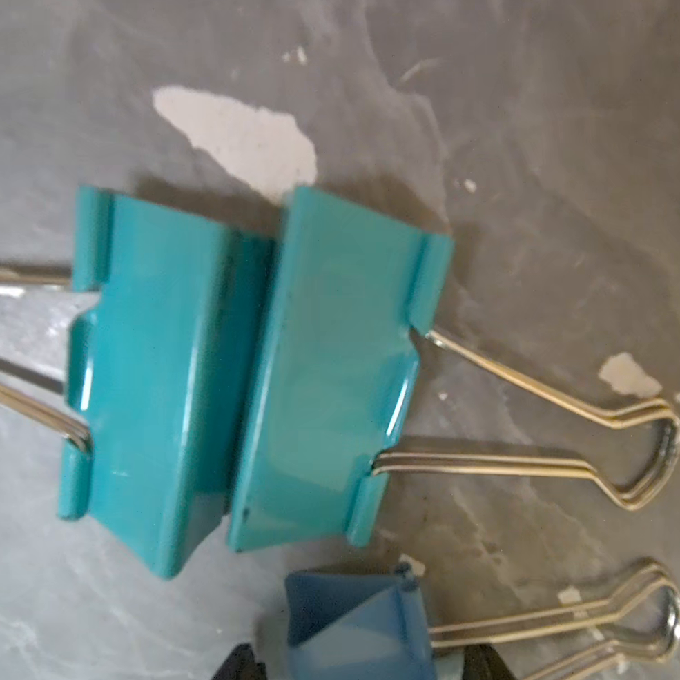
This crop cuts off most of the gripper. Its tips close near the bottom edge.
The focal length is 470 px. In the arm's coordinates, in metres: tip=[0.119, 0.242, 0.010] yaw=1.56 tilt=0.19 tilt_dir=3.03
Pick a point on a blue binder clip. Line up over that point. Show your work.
Blue binder clip: at (363, 642)
Going straight down, the gripper lands at: (358, 670)
Gap right in the image ≈ 0.000 m
Gap up in the image ≈ 0.012 m
Image right, in the arm's axes = (cos(yaw), sin(yaw)) = (cos(1.56), sin(1.56)) = (0.011, 1.000)
Image up, in the arm's axes = (-sin(yaw), cos(yaw)) = (-1.000, 0.011)
Move = gap right × image right + gap up × image up = 0.000 × (0.011, 1.000) + 0.012 × (-1.000, 0.011) = (-0.012, 0.000) m
Goal = tip + move = (0.119, 0.242) + (-0.012, 0.000) = (0.107, 0.242) m
Length of the move = √((-0.012)² + 0.000²) = 0.012 m
Lined up already (within 0.02 m)? 0.012 < 0.02, so yes
